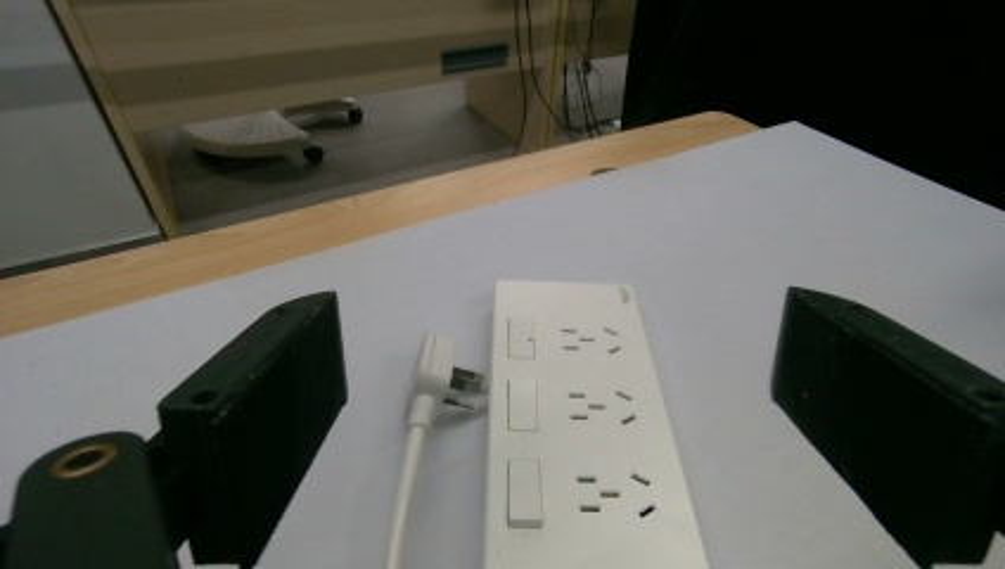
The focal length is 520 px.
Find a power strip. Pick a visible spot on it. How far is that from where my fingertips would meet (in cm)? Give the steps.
Where the fingertips would meet: pixel (546, 318), depth ≈ 11.4 cm
Power strip: pixel (589, 501), depth ≈ 20.9 cm
Forward = object depth − fingertip depth = 20.9 − 11.4 = 9.5 cm
Right of the fingertips ≈ 2.5 cm
Down from the fingertips ≈ 8.1 cm
Total distance = √(forward² + right² + down²) = √(9.5² + 2.5² + 8.1²) = 12.7 cm
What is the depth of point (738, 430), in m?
0.267
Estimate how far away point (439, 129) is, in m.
1.981
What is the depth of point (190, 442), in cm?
6.2
